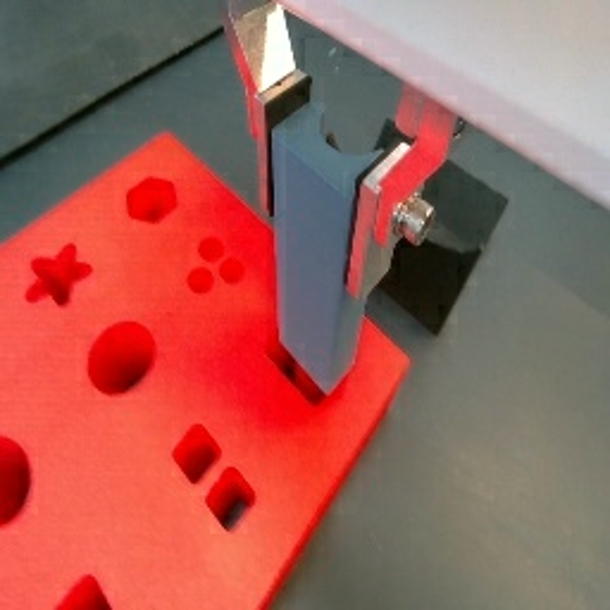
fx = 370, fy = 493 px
Is the spot at pixel (565,34) further back in the scene than the spot at pixel (98,394)? no
Taking the spot at pixel (163,506) as the closer one, how much farther is the spot at pixel (434,263)? Approximately 3.0 in.
Work out how far the spot at pixel (75,360) is from the camera's viewpoint. Close to 8.0 in.
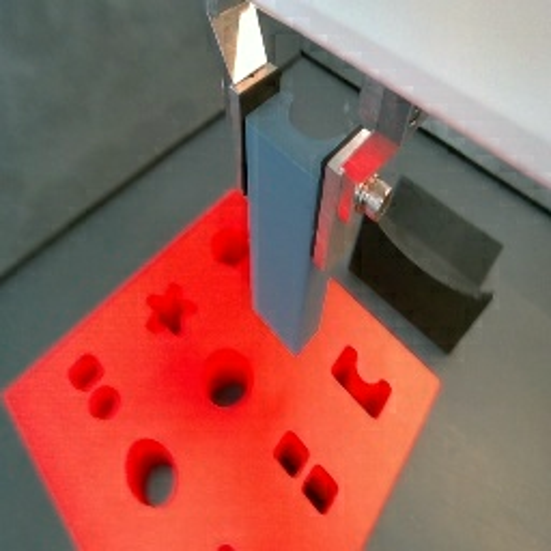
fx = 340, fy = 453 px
Is the spot at pixel (224,390) further back in the scene than the spot at pixel (265,397)? yes
Taking the spot at pixel (418,26) as the closer one, how much farther is the spot at pixel (386,375)? Approximately 7.4 in.
Work out how far the spot at pixel (252,515) is from the camera's viewpoint. Close to 8.2 in.
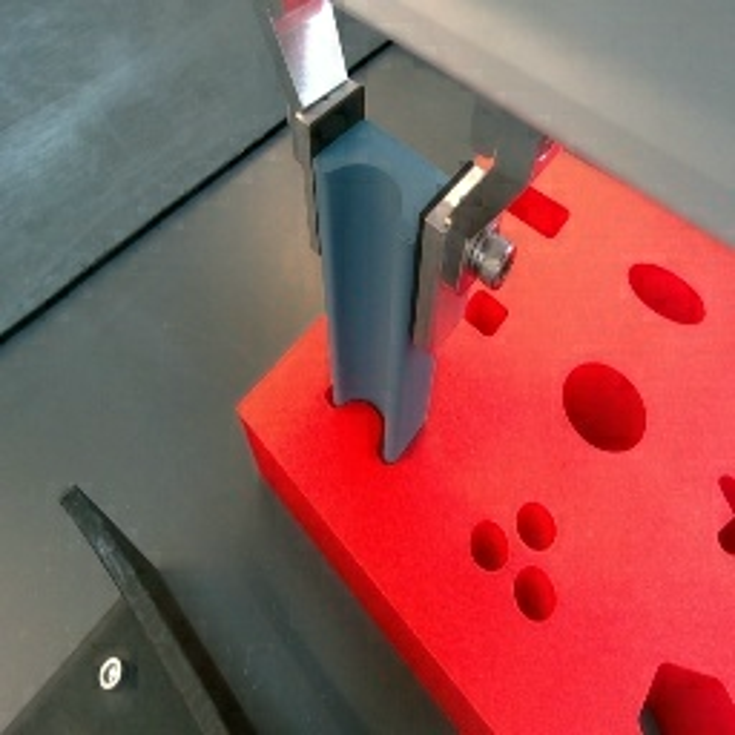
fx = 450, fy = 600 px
Is the spot at pixel (190,386) further back in the scene than the spot at pixel (710,345)? yes
Work out how far the spot at pixel (656,225) is from the camera's viewpoint. Close to 9.7 in.
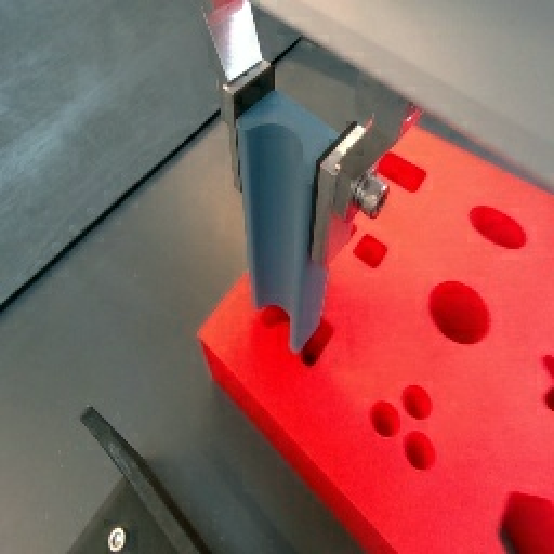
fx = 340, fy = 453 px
Is the spot at pixel (472,520) further back in the scene than the spot at pixel (249,507)? no
Work out how far the spot at pixel (37,381) is from the camera's viewpoint. Close to 10.1 in.
